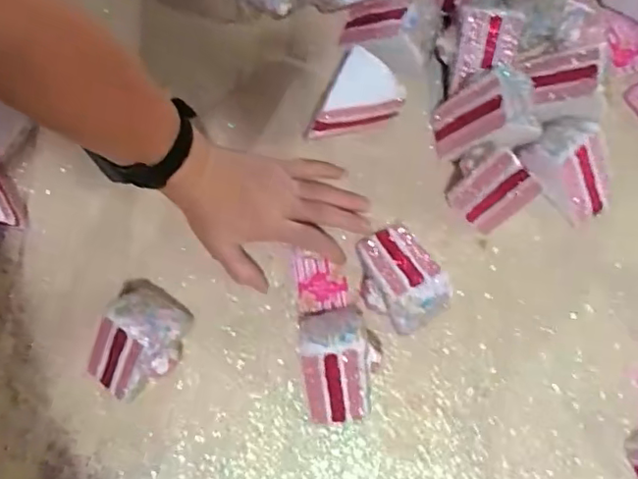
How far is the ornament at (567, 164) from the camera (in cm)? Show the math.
Opposite edges: (573, 116), (574, 224)
Real size ≈ 9.3 cm
Apparent size = √((574 − 573)² + (224 − 116)²) = 108 px
Focal length ≈ 580 px
Depth = focal length × real size / apparent size = 580 × 9.3 / 108 = 49.9 cm
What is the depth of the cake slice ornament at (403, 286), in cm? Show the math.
Opposite edges: (361, 239), (431, 318)
Real size ≈ 8.9 cm
Apparent size = √((431 − 361)² + (318 − 239)²) = 106 px
Depth = focal length × real size / apparent size = 580 × 8.9 / 106 = 48.7 cm
